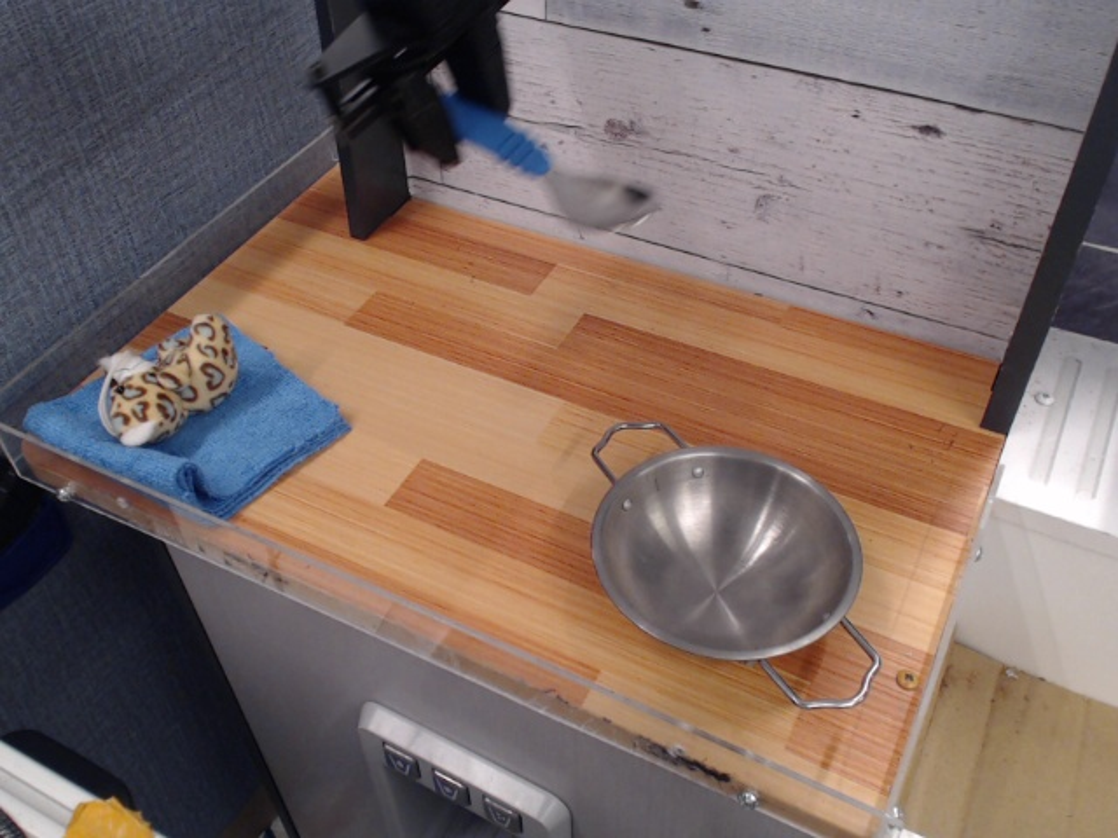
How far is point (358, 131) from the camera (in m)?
0.40
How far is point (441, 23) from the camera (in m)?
0.37
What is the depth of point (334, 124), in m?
0.40
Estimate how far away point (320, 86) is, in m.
0.38
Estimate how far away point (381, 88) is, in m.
0.40
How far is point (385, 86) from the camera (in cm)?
40.2
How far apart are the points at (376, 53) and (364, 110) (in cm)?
2.5
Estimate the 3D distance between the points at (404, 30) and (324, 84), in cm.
3.5
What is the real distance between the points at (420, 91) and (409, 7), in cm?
3.6
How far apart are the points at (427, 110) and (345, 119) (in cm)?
3.3
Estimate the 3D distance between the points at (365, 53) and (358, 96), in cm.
2.1
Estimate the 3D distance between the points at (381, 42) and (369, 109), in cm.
2.7
